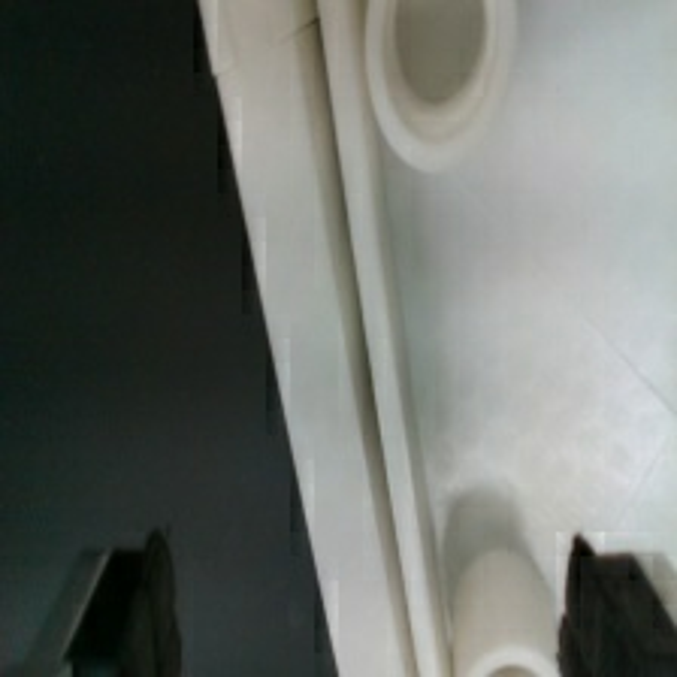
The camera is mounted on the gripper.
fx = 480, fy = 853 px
What's the depth to the point at (427, 463)? Report lengths in m. Roughly is fine.
0.16
Find the distance between the point at (575, 397) and the point at (479, 309). Report lengths in m. Roughly is fine.
0.03
The point at (170, 119) is how far from the camera? Report lengths in m. Roughly is fine.
0.15
